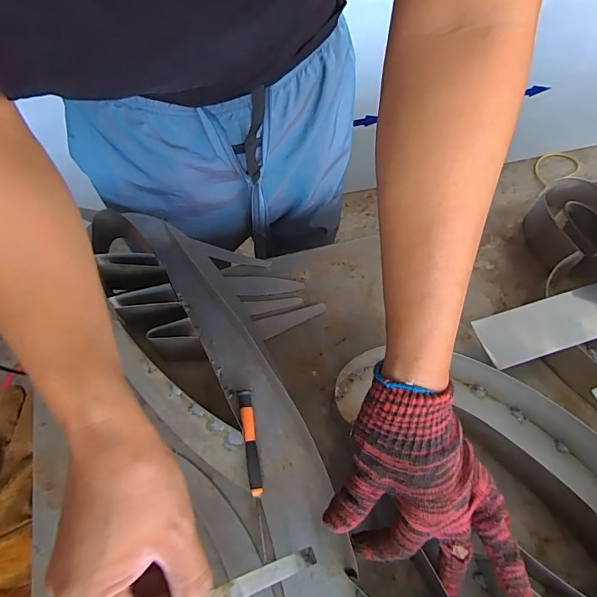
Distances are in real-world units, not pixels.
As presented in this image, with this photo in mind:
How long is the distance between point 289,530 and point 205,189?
407mm

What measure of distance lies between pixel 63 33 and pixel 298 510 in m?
0.39

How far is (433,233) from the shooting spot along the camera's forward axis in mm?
281

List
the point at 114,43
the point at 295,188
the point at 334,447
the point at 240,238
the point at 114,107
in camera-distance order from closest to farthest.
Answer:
the point at 114,43
the point at 334,447
the point at 114,107
the point at 295,188
the point at 240,238

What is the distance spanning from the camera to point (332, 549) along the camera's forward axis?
0.35m

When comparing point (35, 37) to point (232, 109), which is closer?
point (35, 37)

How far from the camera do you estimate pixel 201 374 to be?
0.44 metres

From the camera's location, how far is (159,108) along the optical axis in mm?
465

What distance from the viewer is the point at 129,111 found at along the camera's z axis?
0.46 m

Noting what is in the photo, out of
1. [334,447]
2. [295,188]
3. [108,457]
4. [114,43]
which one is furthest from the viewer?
[295,188]

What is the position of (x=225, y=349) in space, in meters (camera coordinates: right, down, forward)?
(-0.078, 0.055, 0.441)

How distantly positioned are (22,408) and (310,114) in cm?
54.4

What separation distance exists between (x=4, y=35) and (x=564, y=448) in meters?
0.53

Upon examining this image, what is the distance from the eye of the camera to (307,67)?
0.49 metres

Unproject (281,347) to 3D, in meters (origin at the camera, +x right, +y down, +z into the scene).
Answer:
(-0.019, 0.053, 0.445)

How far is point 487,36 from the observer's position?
9.88 inches

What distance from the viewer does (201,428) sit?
0.40m

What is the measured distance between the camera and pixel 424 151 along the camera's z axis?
10.79 inches

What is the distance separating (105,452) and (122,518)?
0.04m

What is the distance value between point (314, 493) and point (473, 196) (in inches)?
11.05

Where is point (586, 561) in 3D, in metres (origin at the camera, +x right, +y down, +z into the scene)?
(0.248, 0.228, 0.363)

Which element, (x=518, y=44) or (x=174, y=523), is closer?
(x=174, y=523)

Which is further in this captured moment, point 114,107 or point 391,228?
point 114,107
